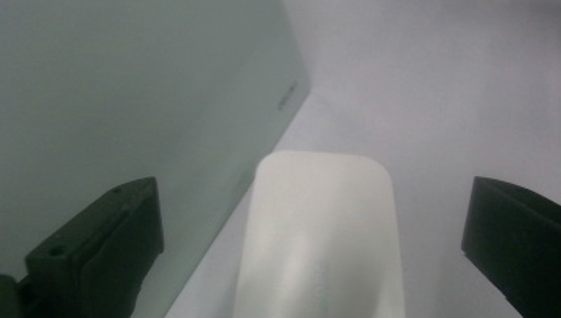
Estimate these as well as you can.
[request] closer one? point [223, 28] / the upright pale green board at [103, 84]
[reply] the upright pale green board at [103, 84]
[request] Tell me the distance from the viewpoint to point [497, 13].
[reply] 25.6cm
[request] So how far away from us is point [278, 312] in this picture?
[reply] 11.7cm
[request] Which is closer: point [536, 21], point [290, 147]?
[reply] point [290, 147]
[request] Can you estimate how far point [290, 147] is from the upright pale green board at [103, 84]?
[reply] 10.7cm
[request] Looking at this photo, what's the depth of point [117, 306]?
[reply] 6.6cm
